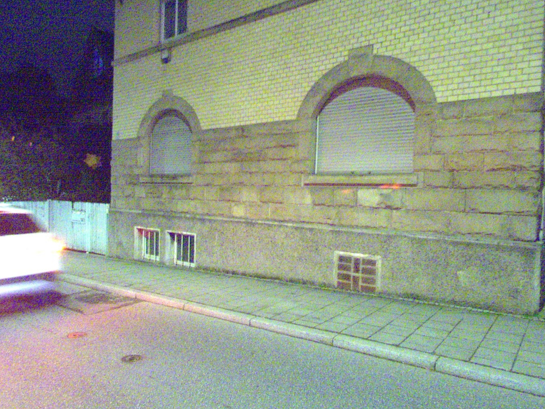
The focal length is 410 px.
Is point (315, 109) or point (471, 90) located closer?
point (471, 90)

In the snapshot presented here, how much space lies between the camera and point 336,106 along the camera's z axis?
7.02 meters

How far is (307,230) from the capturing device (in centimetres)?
701

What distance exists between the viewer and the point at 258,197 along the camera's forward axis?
25.4ft

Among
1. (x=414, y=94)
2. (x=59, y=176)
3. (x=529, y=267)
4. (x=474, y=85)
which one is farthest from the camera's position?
(x=59, y=176)

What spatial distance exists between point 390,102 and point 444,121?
95 centimetres

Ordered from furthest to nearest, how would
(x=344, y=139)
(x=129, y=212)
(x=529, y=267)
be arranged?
(x=129, y=212)
(x=344, y=139)
(x=529, y=267)

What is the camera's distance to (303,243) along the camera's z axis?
23.3 ft

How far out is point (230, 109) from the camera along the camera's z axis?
8.14 m

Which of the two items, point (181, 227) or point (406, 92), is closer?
point (406, 92)

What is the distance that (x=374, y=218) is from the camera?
6431mm

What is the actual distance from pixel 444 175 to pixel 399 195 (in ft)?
2.12

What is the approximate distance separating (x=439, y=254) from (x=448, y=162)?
122 cm

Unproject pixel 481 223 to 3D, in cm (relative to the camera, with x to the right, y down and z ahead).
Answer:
(267, 24, 563)

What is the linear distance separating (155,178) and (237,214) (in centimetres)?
262

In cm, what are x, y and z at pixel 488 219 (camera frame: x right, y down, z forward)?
(272, 18, 556)

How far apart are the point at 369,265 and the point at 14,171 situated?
1547cm

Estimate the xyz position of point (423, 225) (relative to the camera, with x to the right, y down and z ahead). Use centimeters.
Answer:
(210, 29, 604)

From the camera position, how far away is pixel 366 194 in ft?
21.4

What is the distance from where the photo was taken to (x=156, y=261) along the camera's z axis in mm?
9680

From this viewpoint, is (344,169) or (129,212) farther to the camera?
(129,212)

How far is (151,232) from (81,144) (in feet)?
47.7

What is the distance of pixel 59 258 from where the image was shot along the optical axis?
479 cm
